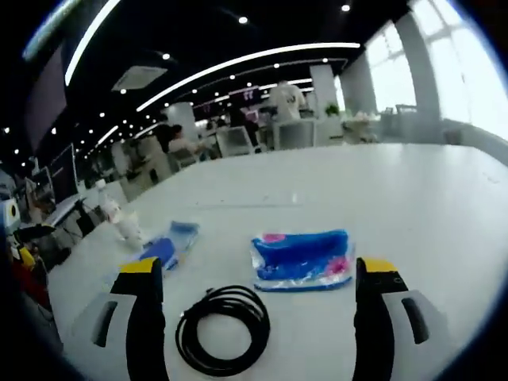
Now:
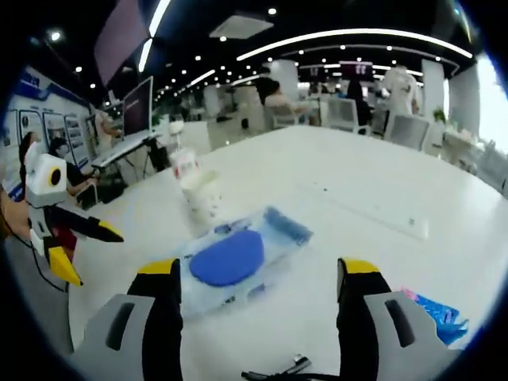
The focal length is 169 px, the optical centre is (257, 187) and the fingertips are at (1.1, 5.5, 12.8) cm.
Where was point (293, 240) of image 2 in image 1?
[189, 234]
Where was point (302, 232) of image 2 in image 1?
[193, 227]
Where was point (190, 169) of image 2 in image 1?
[116, 212]
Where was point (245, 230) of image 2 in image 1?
[161, 239]
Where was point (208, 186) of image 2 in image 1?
[131, 217]
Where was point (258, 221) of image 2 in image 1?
[167, 232]
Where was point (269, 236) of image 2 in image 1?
[176, 237]
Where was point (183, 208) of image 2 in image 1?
[119, 243]
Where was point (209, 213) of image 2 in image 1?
[137, 237]
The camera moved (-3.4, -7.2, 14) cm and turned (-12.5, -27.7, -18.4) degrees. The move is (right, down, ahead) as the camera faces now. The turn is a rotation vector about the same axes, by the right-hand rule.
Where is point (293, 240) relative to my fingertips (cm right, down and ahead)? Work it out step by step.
In image 1: (189, 234)
Lens distortion: small
Corrected for the turn = (189, 234) rotated by (12.5, 27.7, 18.4) degrees = (269, 185)
Disparity in y = 185 - 240 = -55 px
Pixels from centre = 185 - 187 = -2 px
Depth = (focal length * move down - pixels from centre * move ahead) / disparity = (169 * (-7.2) - (-2) * 14) / (-55) = (-1216.8 - (-28)) / (-55) = -1188.8 / (-55) = 21.6 cm
Right of the camera ≈ 4.8 cm
Down from the camera ≈ 7.2 cm
Offset = (right, down, depth) - fingertips = (4.8, 7.2, 21.6) - (1.1, 5.5, 12.8) = (3.7, 1.7, 8.8) cm
Would the fingertips close on that exact spot? no
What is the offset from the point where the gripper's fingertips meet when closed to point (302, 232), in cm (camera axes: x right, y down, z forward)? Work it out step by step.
In image 1: (193, 227)
Lens distortion: small
Corrected for the turn = (193, 227) rotated by (12.5, 27.7, 18.4) degrees = (274, 180)
Disparity in y = 180 - 232 = -52 px
Pixels from centre = 180 - 187 = -7 px
Depth = (focal length * move down - pixels from centre * move ahead) / disparity = (169 * (-7.2) - (-7) * 14) / (-52) = (-1216.8 - (-98)) / (-52) = -1118.8 / (-52) = 21.5 cm
Right of the camera ≈ 6.1 cm
Down from the camera ≈ 6.1 cm
Offset = (right, down, depth) - fingertips = (6.1, 6.1, 21.5) - (1.1, 5.5, 12.8) = (5.0, 0.6, 8.7) cm
Would the fingertips close on that exact spot? no
